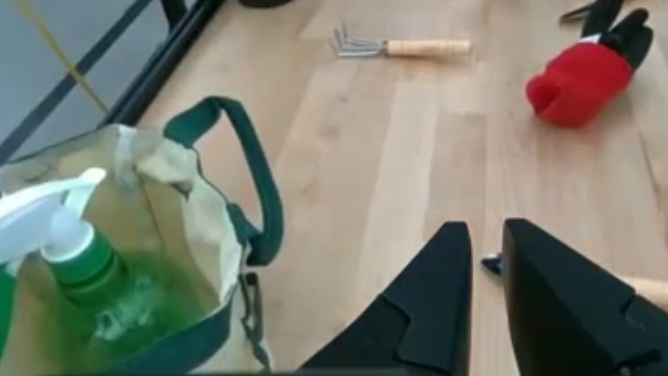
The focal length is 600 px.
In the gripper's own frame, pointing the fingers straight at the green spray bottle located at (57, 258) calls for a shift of 0.21m left and 0.11m down.
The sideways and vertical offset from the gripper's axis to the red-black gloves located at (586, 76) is 0.13m right and 0.07m down.
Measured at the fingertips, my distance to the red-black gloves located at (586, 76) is 0.45m.
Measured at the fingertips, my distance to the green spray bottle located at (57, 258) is 0.30m.
